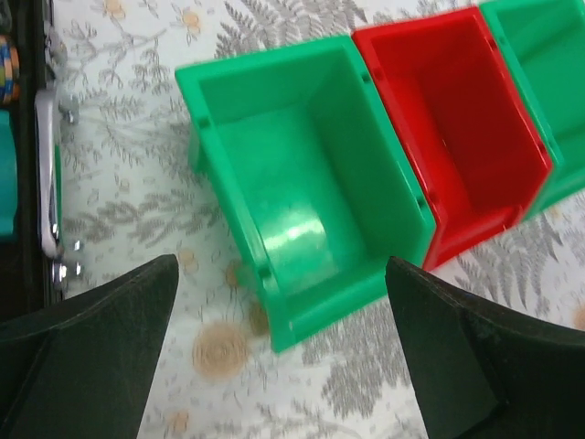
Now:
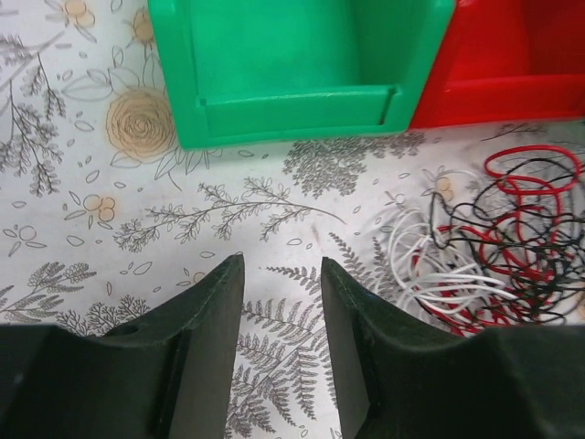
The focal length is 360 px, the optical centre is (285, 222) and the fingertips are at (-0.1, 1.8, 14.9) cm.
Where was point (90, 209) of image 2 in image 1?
[168, 422]
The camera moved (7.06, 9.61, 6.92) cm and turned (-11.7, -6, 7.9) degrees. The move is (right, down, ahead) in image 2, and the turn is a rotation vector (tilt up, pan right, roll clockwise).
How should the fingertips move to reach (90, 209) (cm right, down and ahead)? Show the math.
Match in image 1: (168, 422)
Lens distortion: small
With the camera's turn undone = (168, 422) rotated by (11.7, 6, -7.9) degrees = (237, 341)
Parallax in x = 237 − 90 = 147 px
Pixels from centre = 237 − 285 = -48 px
Depth = (focal length × move right − pixels from centre × move ahead) / parallax = (360 × 7.06 − (-48) × 6.92) / 147 = (2541.6 − (-332.16)) / 147 = 2873.76 / 147 = 19.5 cm
Right of the camera = (x − centre x) × depth / focal length = (90 − 285) × 19.5 / 360 = -10.6 cm
Down from the camera = (y − centre y) × depth / focal length = (209 − 222) × 19.5 / 360 = -0.7 cm
Offset = (right, down, depth) − fingertips = (-10.6, -0.7, 19.5) − (-0.1, 1.8, 14.9) = (-10.5, -2.5, 4.6) cm
Would the fingertips close on that exact spot? no
